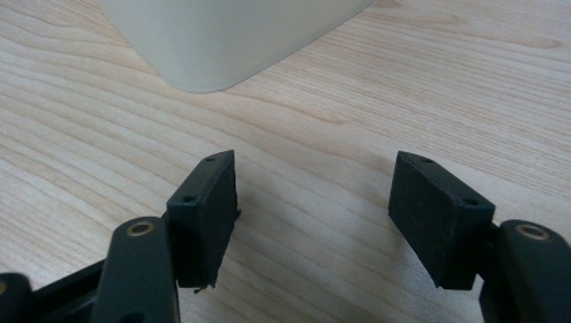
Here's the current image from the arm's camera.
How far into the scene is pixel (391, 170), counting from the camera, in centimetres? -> 11.9 cm.
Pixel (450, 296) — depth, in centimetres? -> 9.5 cm.
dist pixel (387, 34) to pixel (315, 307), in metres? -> 0.142 m.
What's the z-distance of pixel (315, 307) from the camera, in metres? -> 0.094 m.
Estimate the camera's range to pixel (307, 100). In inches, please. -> 5.4 in.
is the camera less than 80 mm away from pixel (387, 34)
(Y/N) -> N.
